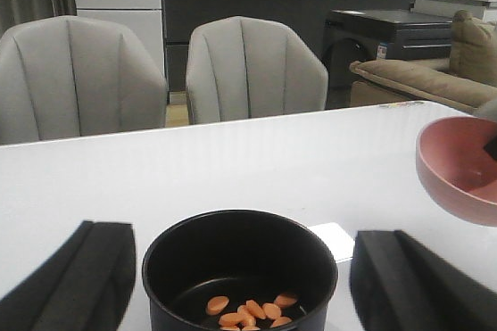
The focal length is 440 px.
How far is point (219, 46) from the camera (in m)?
1.31
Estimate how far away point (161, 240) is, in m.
0.41
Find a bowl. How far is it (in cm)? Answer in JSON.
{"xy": [485, 190], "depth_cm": 45.7}
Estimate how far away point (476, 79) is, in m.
1.72
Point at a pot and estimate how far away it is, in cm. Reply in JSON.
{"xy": [239, 254], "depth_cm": 47.0}
